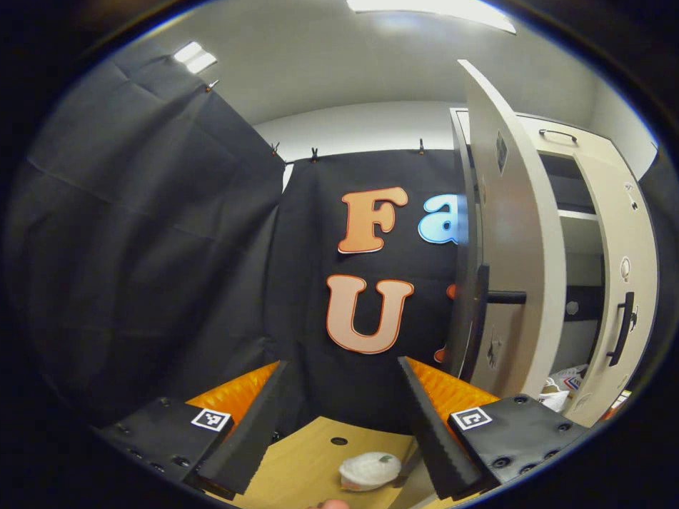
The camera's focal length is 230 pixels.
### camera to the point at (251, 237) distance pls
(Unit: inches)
31.1 inches.

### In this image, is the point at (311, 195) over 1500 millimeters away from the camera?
No.

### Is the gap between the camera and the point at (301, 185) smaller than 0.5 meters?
No.

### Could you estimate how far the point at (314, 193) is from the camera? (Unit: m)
0.951 meters.

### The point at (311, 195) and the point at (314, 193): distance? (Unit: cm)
2.1 centimeters.

